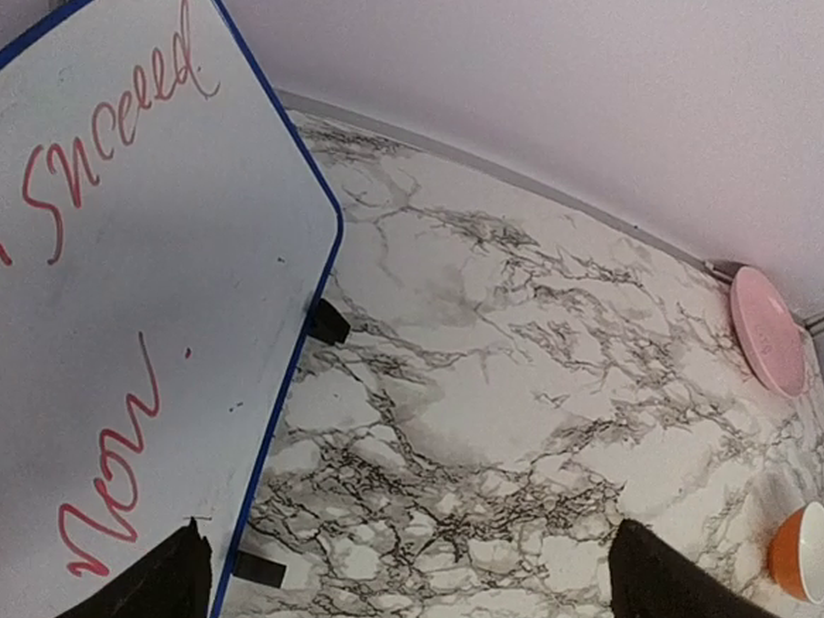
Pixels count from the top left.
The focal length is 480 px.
**Question:** the whiteboard seen at (x=143, y=221) less than 30 centimetres from the end effector fingertips
**Answer:** yep

